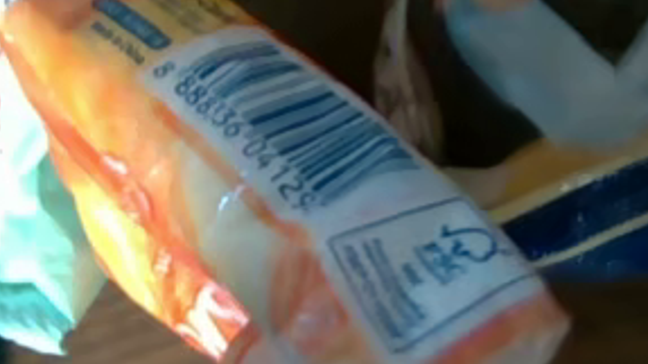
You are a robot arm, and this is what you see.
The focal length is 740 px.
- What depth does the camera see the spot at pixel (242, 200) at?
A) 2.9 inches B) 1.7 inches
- A
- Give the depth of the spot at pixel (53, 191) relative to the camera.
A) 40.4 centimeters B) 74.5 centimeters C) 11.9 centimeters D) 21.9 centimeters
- C
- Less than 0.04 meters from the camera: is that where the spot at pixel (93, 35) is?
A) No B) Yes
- A
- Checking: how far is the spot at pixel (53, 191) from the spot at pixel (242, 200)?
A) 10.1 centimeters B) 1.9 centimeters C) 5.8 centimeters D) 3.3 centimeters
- C
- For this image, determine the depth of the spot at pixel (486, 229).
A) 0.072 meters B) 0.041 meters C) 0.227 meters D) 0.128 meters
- A
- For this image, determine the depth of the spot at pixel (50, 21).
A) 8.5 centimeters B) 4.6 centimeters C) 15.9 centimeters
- A
